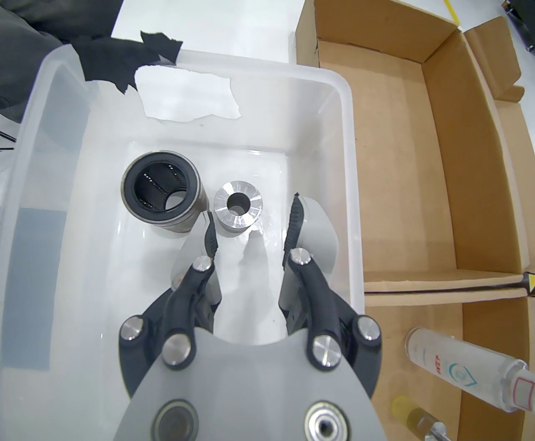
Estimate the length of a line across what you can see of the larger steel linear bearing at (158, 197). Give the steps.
Real span: about 5.1 cm
Edge pixels: (139, 220), (190, 162)
Span in pixels = sqrt((190 - 139)^2 + (220 - 162)^2) = 77 px
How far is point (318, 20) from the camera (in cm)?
23.5
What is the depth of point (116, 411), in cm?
16.2
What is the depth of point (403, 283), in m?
0.147
